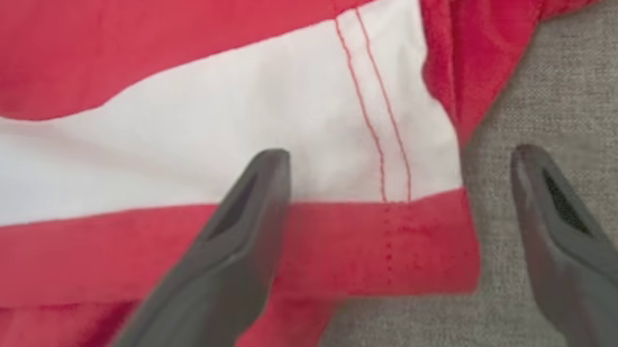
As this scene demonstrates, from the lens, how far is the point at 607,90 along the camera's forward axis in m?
0.12

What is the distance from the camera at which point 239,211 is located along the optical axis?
9.6 centimetres

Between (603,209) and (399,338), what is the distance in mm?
55

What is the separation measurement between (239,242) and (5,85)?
11.2cm

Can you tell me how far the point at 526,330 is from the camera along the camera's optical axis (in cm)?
11.4

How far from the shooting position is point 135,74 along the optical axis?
0.15 meters

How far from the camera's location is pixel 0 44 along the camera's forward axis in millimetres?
167

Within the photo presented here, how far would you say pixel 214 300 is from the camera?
0.08m

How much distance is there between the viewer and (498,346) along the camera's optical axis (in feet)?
0.38

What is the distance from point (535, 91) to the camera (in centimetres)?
12.9

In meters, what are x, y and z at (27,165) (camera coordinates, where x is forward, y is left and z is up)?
(0.148, 0.067, 0.002)

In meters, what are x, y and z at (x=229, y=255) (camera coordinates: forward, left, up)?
(0.086, 0.011, -0.012)

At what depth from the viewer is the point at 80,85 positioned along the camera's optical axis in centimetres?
15.9

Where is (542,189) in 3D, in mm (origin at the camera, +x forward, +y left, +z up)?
(90, -41, -3)
